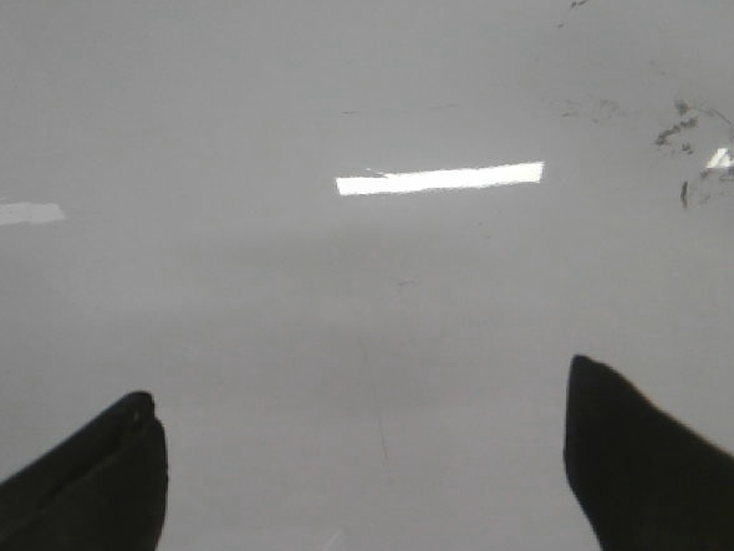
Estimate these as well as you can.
Depth estimate for point (25,401), please.
A) 0.745 m B) 0.375 m C) 2.943 m D) 1.481 m
Answer: B
how about point (447,295), is it farther than 0.8 m from the camera
A) No B) Yes
Answer: A
Point (490,418) is how far from the camera?
A) 0.361 m B) 0.533 m C) 0.245 m D) 0.787 m
Answer: A
